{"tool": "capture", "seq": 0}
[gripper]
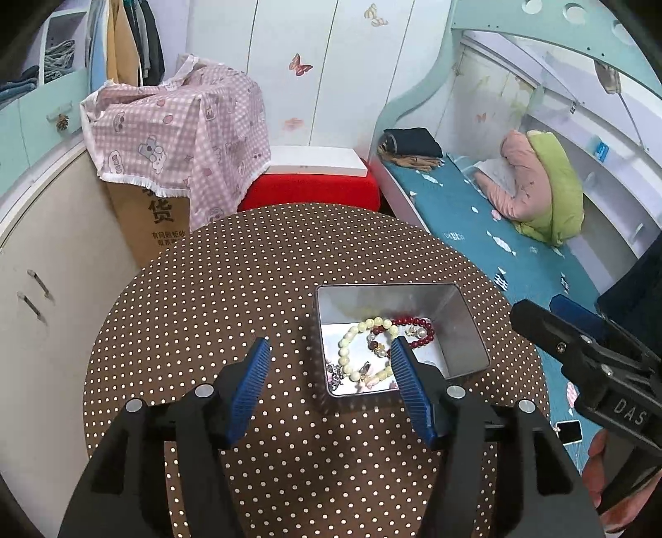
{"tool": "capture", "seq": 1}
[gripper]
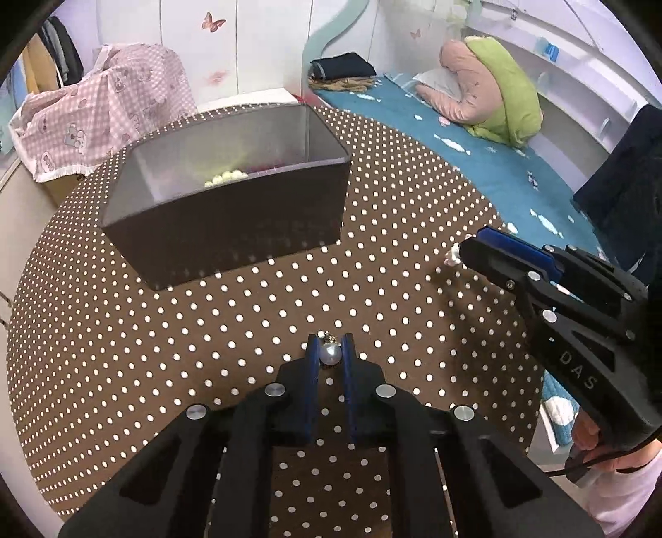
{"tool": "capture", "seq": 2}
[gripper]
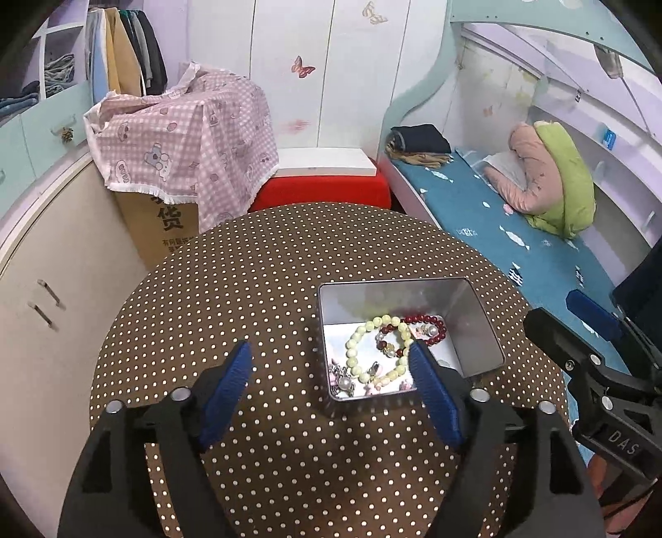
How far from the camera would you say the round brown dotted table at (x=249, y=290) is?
27.6 cm
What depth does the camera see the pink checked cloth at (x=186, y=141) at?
55.8 cm
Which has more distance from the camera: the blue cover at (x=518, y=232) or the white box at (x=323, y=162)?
The white box
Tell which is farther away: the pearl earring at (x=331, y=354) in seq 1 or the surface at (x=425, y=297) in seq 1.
The surface at (x=425, y=297) in seq 1
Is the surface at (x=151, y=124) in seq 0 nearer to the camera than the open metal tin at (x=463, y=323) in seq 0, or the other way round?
The open metal tin at (x=463, y=323) in seq 0
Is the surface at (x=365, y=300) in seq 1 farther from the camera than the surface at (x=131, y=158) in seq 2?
No
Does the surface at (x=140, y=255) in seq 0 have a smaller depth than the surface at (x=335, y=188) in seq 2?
Yes
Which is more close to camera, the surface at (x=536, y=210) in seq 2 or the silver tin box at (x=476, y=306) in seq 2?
The silver tin box at (x=476, y=306) in seq 2
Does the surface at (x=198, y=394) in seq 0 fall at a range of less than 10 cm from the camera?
Yes
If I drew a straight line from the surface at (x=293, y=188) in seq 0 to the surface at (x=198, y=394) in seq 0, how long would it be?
123.6 cm
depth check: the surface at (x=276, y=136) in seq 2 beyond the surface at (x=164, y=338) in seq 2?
Yes
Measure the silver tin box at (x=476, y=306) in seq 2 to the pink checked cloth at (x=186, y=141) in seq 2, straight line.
76.3 cm
